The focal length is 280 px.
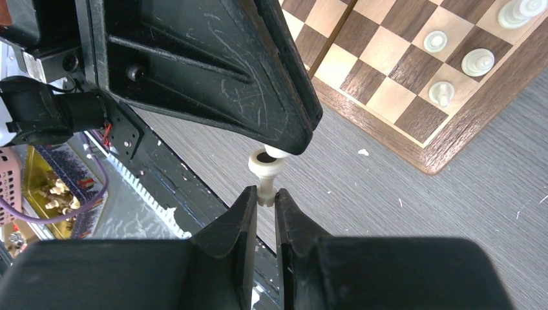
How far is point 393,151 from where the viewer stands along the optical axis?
25.6 centimetres

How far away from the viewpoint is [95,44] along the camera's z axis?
0.292 feet

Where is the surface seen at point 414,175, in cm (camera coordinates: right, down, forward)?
(14.4, 1.8, 27.8)

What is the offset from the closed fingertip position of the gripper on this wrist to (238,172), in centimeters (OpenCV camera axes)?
(-4.0, 0.1, 23.3)

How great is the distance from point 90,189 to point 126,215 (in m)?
0.080

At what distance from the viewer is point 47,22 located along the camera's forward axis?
0.089m

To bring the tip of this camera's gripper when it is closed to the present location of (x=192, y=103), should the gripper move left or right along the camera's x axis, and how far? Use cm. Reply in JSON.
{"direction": "left", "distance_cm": 2.8}

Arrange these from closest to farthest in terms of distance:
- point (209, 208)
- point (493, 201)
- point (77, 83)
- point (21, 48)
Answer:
1. point (21, 48)
2. point (493, 201)
3. point (209, 208)
4. point (77, 83)

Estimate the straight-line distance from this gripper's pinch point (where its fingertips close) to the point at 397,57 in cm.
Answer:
17.2

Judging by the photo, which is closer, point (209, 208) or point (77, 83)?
point (209, 208)

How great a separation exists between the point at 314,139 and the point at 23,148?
2.129 ft

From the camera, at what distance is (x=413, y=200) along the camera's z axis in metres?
0.285

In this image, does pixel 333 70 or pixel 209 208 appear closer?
pixel 333 70

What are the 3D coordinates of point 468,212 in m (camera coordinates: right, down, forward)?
(0.189, 0.051, 0.264)

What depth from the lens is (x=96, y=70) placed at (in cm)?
9.6

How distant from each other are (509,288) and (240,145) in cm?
32.1

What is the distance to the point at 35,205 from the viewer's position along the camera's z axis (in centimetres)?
59.5

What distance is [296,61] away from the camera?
0.355 feet

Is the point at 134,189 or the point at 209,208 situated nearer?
the point at 209,208

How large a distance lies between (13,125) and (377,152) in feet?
1.411

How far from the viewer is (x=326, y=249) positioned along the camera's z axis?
0.117 ft

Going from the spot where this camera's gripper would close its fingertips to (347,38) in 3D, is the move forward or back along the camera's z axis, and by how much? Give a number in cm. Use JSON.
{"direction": "forward", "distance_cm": 9.8}

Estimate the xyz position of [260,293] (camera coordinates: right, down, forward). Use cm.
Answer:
(-1.6, 20.5, 42.2)

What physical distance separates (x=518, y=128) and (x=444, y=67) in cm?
8.3

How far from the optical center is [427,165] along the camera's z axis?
24.7 centimetres

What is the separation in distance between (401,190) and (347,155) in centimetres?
6.5

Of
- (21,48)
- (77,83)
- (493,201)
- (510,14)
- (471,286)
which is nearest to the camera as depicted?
(471,286)
